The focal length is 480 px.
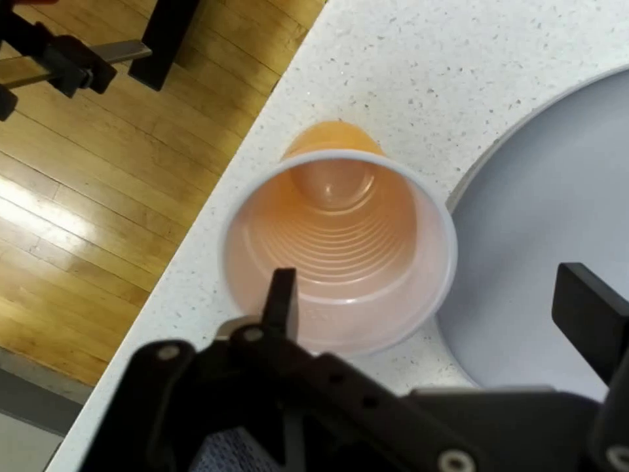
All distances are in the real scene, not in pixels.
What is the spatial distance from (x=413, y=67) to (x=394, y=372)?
22.0 cm

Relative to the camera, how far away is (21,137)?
1185mm

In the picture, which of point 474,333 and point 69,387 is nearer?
point 474,333

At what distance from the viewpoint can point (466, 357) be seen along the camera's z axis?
0.339 metres

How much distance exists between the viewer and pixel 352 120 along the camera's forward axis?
0.278 m

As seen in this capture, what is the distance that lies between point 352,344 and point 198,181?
1.089 meters

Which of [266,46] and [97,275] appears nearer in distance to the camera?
[266,46]

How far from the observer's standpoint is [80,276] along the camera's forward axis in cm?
136.3

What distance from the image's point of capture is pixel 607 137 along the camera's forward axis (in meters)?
0.275

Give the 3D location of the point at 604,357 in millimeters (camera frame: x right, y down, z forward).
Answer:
(80, 33, 128)

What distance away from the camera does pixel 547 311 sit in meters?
0.329

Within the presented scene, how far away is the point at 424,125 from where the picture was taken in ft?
0.912

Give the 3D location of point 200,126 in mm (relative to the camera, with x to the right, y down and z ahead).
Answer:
(-275, -266, 1167)

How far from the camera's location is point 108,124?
3.830 feet

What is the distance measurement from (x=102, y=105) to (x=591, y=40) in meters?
1.120

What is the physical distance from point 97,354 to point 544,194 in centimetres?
148.7

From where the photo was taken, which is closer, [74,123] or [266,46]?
[266,46]
